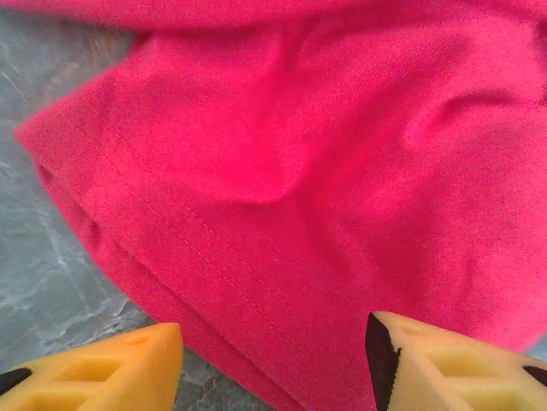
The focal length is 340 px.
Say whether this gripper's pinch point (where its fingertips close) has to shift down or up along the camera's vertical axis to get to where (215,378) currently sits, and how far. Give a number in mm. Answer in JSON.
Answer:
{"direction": "down", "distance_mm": 18}

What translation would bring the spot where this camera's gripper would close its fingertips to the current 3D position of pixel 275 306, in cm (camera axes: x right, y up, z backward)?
(0.1, 0.5, -0.5)

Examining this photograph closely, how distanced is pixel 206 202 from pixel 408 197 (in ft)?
0.184

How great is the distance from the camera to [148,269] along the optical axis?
99 millimetres

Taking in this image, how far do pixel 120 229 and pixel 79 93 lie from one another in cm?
4.1

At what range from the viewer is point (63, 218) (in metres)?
0.102

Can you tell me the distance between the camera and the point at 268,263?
100 mm

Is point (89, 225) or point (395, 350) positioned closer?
point (395, 350)

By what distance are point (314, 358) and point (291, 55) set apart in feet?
0.294

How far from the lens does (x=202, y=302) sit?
0.323 ft

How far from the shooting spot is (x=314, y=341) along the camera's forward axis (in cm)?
9.9

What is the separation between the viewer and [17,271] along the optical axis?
99 mm

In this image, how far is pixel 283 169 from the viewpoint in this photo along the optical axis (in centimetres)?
9.9

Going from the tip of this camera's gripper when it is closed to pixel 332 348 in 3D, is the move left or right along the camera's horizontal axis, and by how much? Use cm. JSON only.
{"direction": "right", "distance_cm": 1.8}

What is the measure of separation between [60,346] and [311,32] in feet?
0.379

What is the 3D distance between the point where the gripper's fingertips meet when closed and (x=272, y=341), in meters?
0.006

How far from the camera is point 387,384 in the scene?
0.257ft

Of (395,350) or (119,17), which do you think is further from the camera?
(119,17)

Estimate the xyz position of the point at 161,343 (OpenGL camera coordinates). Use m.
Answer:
(-0.025, -0.032, -0.079)

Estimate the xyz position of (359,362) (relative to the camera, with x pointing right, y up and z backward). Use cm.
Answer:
(2.7, -4.7, -10.1)

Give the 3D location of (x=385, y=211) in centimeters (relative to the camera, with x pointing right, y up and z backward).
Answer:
(3.2, -0.1, -9.2)

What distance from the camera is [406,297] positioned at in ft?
0.320

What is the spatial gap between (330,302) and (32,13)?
0.132m
